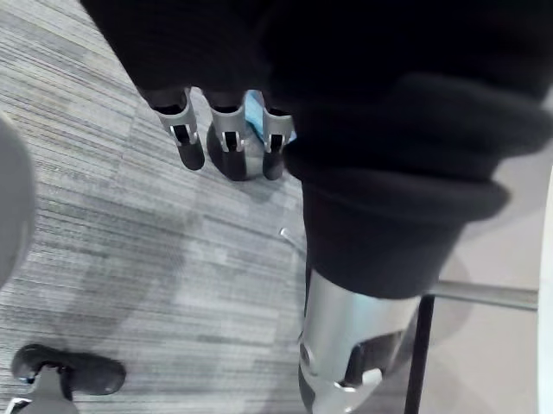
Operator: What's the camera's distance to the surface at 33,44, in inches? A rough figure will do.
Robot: Its depth is about 18 inches.
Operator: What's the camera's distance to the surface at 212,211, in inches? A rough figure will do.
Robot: Its depth is about 23 inches.
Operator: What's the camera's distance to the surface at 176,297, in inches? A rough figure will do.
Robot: Its depth is about 22 inches.
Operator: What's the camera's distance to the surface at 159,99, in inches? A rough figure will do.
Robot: Its depth is about 4 inches.
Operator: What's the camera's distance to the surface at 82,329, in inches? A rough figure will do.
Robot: Its depth is about 19 inches.
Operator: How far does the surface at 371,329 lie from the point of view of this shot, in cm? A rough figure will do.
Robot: Its depth is about 6 centimeters.
